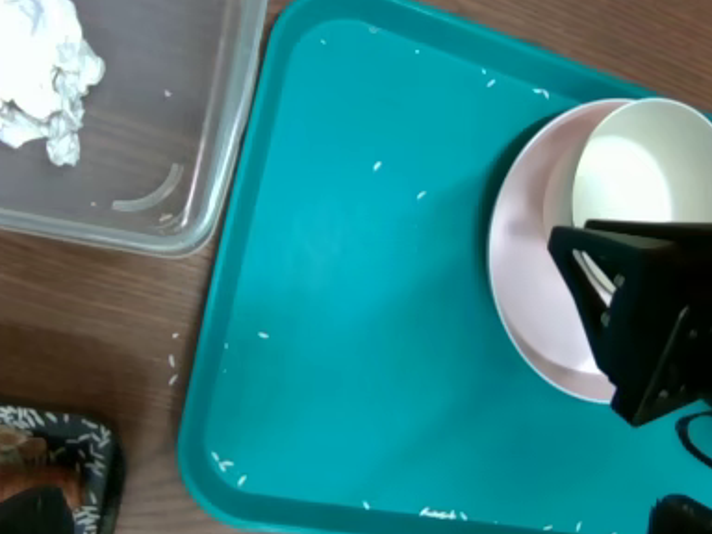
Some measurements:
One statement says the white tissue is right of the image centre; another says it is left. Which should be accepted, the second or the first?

the second

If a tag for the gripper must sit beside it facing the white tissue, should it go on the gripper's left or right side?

left

